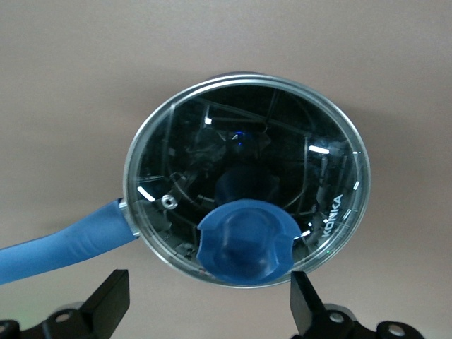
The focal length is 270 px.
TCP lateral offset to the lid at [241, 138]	right 0.02 m
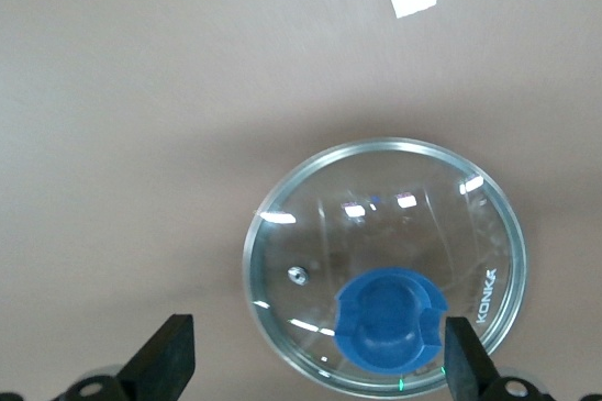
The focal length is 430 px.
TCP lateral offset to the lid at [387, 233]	right 0.03 m
